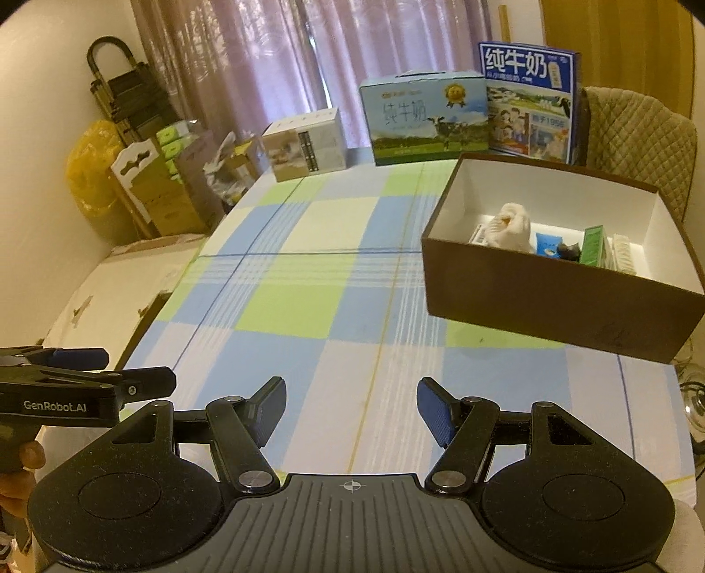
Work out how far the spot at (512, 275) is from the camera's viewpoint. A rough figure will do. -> Roughly 301 mm
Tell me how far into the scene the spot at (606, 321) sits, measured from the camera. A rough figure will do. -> Roughly 274 mm
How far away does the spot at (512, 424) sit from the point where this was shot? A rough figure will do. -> Roughly 79 mm
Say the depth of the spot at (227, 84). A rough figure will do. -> Roughly 1442 mm
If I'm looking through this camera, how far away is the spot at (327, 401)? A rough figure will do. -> Roughly 351 mm
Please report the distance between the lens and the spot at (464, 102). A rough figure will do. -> Roughly 580 mm
